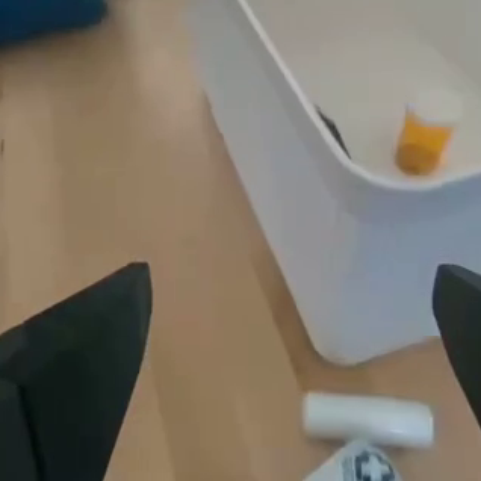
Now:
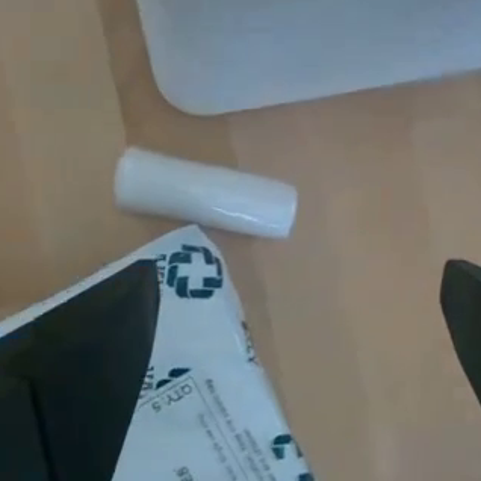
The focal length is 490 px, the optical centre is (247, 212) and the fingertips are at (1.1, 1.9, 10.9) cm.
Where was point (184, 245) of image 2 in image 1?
[364, 451]
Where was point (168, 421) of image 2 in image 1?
out of view
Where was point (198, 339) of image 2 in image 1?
out of view
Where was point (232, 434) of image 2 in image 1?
out of view
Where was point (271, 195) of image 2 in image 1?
[413, 413]
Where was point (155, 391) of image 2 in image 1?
out of view
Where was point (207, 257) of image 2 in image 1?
[380, 460]
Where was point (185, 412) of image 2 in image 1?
out of view
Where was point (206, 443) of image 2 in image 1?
out of view
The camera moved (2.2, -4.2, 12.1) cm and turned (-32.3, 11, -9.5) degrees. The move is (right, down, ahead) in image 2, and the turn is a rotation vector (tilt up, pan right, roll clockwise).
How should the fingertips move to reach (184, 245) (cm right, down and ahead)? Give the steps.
Match in image 1: (364, 451)
Lens distortion: small
Without the rotation = (364, 451) rotated by (32.3, -11, 9.5) degrees = (245, 163)
Parallax in y = 163 − 245 = -82 px
Pixels from centre = 163 − 212 = -49 px
Depth = (focal length × move down − pixels from centre × move ahead) / parallax = (490 × (-4.2) − (-49) × 12.1) / (-82) = (-2058 − (-592.9)) / (-82) = -1465.1 / (-82) = 17.9 cm
Right of the camera = (x − centre x) × depth / focal length = (184 − 247) × 17.9 / 490 = -2.3 cm
Down from the camera = (y − centre y) × depth / focal length = (245 − 212) × 17.9 / 490 = 1.2 cm
From the fingertips = (right, down, depth) − fingertips = (-2.3, 1.2, 17.9) − (1.1, 1.9, 10.9) = (-3.4, -0.7, 7.0) cm
Between the fingers? no
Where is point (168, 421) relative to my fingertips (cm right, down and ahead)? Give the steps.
Match in image 1: out of view, so can't triangulate
Depth by eye ≈ 16.7 cm
Right of the camera = (x − centre x) × depth / focal length = (168 − 247) × 16.7 / 490 = -2.7 cm
Down from the camera = (y − centre y) × depth / focal length = (421 − 212) × 16.7 / 490 = 7.1 cm
From the fingertips = (right, down, depth) − fingertips = (-2.7, 7.1, 16.7) − (1.1, 1.9, 10.9) = (-3.8, 5.2, 5.8) cm
Between the fingers? no
